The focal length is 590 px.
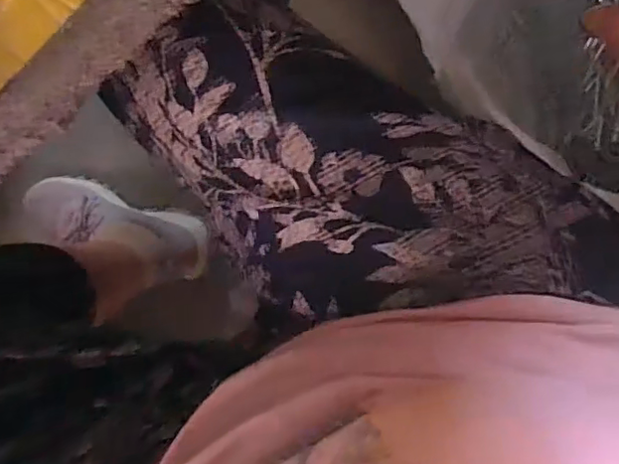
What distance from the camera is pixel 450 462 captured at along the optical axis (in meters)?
0.23

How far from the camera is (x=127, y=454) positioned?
438 mm

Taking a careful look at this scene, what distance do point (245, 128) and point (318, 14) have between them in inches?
16.34

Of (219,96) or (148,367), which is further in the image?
(148,367)

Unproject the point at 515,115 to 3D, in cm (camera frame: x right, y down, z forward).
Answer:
(25.9, -15.0, 72.2)

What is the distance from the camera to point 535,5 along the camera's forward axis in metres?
0.67

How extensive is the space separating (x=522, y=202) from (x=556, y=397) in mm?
113

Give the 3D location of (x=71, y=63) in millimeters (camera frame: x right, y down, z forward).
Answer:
(-82, -59, 195)

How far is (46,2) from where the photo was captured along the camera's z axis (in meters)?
0.19

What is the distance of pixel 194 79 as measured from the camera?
31.2 cm

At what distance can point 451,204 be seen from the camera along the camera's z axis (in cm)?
32.4

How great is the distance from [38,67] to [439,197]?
212mm

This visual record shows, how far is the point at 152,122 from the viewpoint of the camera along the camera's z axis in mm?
334

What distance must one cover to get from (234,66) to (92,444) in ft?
0.90

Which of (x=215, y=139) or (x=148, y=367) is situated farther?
(x=148, y=367)

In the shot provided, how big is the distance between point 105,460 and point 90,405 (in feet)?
0.13

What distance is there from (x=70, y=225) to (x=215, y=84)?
0.54m

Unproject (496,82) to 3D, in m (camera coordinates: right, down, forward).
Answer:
(0.230, -0.186, 0.700)

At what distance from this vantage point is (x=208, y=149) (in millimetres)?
329

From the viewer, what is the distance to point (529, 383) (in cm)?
26.4
